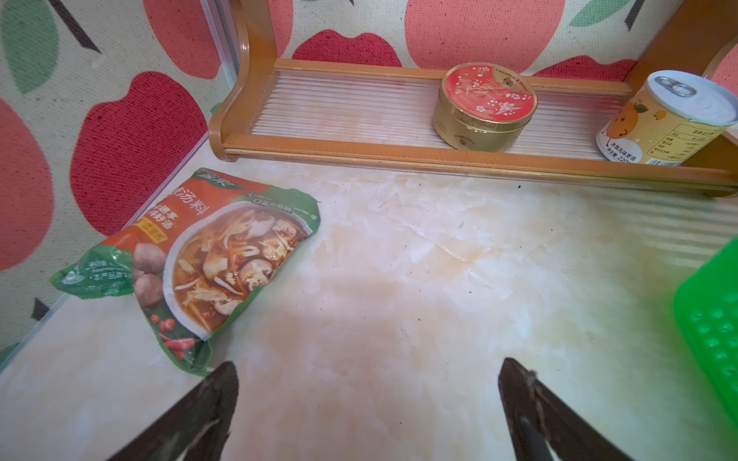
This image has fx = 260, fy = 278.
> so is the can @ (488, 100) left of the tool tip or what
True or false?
false
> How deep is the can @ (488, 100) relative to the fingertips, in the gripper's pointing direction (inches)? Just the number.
8.8
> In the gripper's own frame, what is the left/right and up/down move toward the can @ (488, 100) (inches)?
right: 4.9 and up: 3.0
